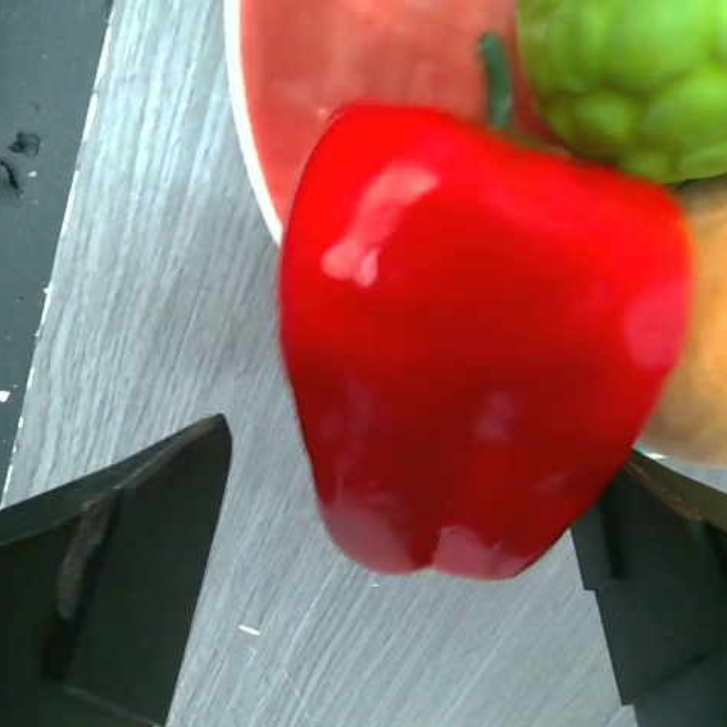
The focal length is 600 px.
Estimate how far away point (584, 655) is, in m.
0.27
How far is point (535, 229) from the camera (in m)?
0.09
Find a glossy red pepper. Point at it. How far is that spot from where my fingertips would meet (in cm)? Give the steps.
Where the fingertips would meet: at (395, 438), depth ≈ 14.9 cm
Glossy red pepper: at (484, 290), depth ≈ 9.1 cm
Forward = object depth - fingertip depth = 9.1 - 14.9 = -5.8 cm
Right of the fingertips ≈ 1.5 cm
Down from the fingertips ≈ -2.9 cm
Total distance = sqrt(forward^2 + right^2 + down^2) = sqrt((-5.8)^2 + 1.5^2 + (-2.9)^2) = 6.7 cm
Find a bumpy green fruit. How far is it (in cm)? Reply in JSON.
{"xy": [671, 90], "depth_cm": 9.2}
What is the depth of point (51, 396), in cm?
18.1
